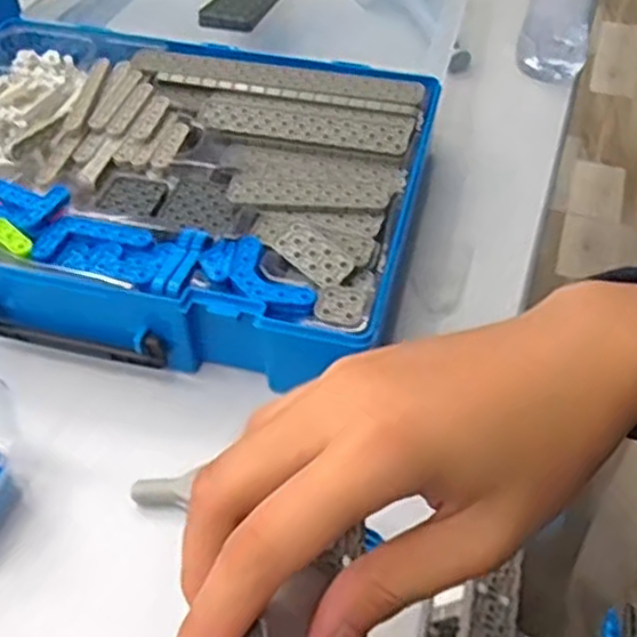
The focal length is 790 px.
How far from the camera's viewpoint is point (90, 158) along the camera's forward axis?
1.728ft

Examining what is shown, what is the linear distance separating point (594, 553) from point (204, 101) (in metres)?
0.407

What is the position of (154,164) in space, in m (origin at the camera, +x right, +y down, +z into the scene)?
(-0.110, -0.104, 0.523)

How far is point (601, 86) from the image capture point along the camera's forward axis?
1.726 metres

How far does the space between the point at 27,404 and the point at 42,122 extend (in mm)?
222

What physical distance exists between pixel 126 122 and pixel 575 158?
1.216 metres

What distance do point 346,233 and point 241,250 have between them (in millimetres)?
65

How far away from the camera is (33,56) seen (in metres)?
0.616

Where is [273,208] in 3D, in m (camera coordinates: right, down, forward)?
(-0.028, -0.069, 0.486)

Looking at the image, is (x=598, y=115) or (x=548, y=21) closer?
(x=548, y=21)

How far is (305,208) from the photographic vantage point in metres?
0.485

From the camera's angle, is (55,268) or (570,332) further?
(55,268)

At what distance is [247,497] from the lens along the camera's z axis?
0.226 m

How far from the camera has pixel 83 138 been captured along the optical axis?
0.535 metres

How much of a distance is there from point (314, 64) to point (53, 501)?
355mm

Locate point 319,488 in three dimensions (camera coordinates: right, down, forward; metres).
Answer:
(0.000, 0.043, 0.205)

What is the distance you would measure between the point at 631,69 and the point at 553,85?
1273mm

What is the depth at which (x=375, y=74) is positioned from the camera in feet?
1.890

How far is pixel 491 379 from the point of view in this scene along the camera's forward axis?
0.225 metres

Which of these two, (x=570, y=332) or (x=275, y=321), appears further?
(x=275, y=321)

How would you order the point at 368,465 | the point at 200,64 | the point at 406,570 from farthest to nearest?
the point at 200,64 → the point at 406,570 → the point at 368,465

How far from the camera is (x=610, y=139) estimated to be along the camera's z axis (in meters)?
1.586

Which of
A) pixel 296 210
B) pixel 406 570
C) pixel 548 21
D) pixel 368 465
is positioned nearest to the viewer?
pixel 368 465
